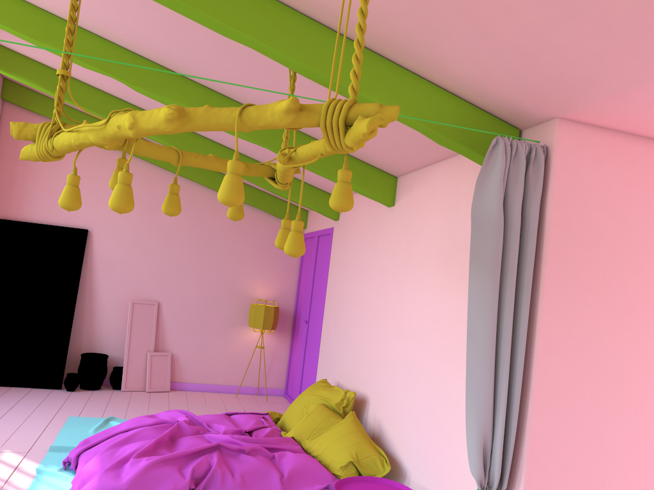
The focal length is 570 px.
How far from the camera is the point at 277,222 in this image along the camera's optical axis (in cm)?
891

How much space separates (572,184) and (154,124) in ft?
7.68

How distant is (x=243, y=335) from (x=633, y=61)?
23.2 ft

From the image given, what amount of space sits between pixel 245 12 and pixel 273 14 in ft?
0.51

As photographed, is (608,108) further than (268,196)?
No

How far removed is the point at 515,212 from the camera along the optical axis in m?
3.22

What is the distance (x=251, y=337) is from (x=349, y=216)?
2.99 m

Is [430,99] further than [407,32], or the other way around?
[430,99]

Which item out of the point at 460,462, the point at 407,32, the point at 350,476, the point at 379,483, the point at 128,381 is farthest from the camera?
the point at 128,381

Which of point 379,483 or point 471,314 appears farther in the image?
point 379,483

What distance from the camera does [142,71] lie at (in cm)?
486

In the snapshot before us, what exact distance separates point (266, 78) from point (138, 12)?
100 centimetres

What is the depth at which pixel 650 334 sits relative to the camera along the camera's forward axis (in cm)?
339

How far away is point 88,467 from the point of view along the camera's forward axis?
435 cm

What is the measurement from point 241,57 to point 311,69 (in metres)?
1.12

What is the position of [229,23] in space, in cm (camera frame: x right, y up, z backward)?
(-53, 123, -307)

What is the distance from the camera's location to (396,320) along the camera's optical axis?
507 centimetres

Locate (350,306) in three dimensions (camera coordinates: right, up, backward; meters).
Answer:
(0.27, -0.62, -6.34)

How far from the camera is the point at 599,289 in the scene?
329 cm

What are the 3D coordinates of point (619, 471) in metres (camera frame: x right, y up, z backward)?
(1.70, -1.29, -3.30)

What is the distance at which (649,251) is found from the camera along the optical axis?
3.40m

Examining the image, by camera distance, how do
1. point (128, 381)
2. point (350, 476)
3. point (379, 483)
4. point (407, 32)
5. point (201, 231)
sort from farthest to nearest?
point (201, 231), point (128, 381), point (350, 476), point (379, 483), point (407, 32)

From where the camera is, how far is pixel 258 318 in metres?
8.30
